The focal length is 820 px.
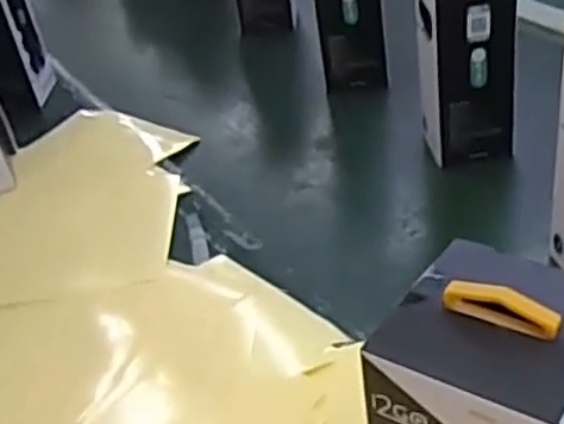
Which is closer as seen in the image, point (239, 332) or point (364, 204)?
point (239, 332)

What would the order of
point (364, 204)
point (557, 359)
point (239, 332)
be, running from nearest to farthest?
point (557, 359) → point (239, 332) → point (364, 204)

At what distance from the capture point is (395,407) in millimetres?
287

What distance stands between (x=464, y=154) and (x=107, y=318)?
0.36 metres

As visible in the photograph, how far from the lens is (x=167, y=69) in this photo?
1.52 meters

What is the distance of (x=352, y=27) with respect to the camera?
90.8 centimetres

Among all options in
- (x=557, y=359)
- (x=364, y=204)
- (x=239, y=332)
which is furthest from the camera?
(x=364, y=204)

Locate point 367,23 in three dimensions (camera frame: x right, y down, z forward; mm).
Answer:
(96, -207, 909)

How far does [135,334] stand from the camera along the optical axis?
644mm

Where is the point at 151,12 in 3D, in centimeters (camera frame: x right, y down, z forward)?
(-23.0, -35.9, 153.6)

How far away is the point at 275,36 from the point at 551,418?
94.4 centimetres

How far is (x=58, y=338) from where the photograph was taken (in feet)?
2.07

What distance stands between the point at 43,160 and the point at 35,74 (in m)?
0.16

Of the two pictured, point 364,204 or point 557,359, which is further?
point 364,204

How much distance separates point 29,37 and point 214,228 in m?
0.42

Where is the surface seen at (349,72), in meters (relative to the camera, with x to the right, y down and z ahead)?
(0.078, -0.157, 0.929)

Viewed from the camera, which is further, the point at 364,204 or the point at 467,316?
the point at 364,204

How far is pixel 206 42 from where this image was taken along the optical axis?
1.40m

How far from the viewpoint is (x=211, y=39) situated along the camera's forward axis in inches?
54.78

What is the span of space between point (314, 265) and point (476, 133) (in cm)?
20.5

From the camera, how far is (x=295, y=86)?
1.13 meters

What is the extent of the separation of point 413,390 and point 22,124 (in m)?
0.79

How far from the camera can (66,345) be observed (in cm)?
62.5
